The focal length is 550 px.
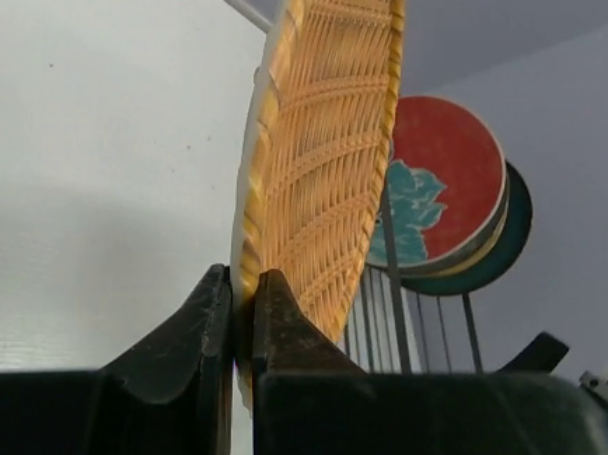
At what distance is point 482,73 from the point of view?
93.7 cm

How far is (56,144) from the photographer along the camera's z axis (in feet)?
1.175

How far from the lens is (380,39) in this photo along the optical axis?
20.7 centimetres

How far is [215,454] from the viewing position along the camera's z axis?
3.71 inches

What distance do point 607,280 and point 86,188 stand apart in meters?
0.722

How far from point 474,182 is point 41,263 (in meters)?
0.441

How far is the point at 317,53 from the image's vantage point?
0.168 metres

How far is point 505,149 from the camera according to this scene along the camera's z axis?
35.41 inches

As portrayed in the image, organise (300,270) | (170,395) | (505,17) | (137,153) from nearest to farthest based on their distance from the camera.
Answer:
(170,395) < (300,270) < (137,153) < (505,17)

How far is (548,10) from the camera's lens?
801mm

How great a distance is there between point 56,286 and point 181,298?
11.3 cm

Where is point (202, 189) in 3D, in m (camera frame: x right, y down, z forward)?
(-0.091, -0.034, 0.486)

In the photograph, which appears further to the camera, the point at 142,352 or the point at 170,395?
the point at 142,352

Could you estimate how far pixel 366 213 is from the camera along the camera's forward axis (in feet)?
0.735

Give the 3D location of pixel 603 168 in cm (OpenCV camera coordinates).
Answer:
(43.5, -8.6, 82.0)

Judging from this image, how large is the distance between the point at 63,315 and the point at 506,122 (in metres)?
0.779

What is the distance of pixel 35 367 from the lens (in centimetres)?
30.5

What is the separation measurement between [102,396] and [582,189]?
0.900 metres

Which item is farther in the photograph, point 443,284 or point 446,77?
point 446,77

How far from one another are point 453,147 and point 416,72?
0.341 metres

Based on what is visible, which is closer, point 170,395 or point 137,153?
point 170,395

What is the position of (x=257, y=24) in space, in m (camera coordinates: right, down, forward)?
(-0.062, -0.265, 0.704)

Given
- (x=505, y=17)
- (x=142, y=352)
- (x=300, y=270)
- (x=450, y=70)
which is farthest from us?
(x=450, y=70)
